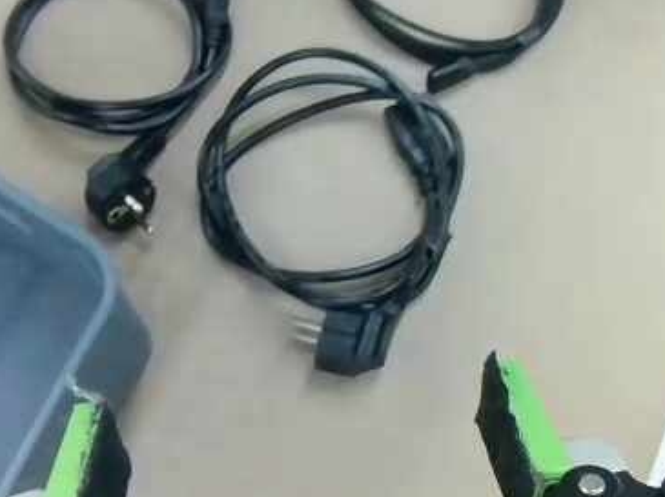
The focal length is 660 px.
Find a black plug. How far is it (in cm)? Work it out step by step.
Pixel: (354, 337)
Edges: (347, 310), (355, 375)
Size in pixels = √((355 - 347)² + (375 - 310)²) = 65 px
Physical size ≈ 3.4 cm
Distance from the camera = focal length × physical size / size in pixels = 660 × 3.4 / 65 = 34.5 cm
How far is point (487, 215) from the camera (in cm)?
39.5
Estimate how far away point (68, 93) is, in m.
0.412
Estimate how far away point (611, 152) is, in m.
0.412
